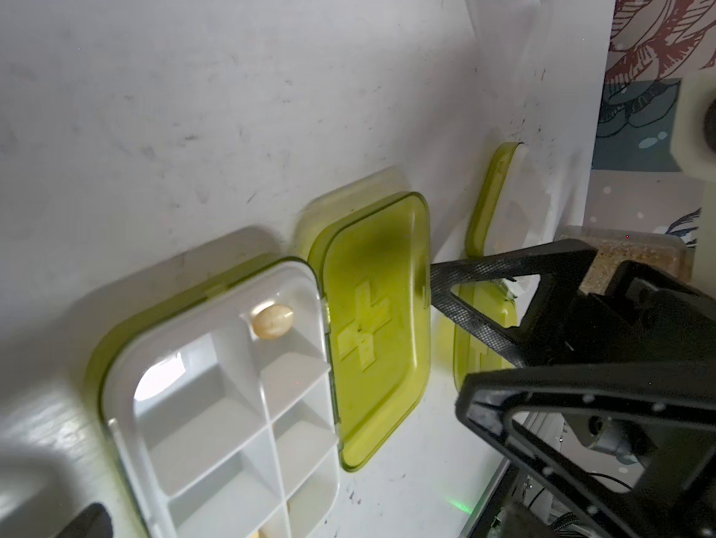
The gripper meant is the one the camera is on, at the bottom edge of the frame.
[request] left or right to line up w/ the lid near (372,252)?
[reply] Right
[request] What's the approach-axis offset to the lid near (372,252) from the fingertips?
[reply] 0.090 m
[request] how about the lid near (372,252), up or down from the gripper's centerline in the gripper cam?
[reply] Up
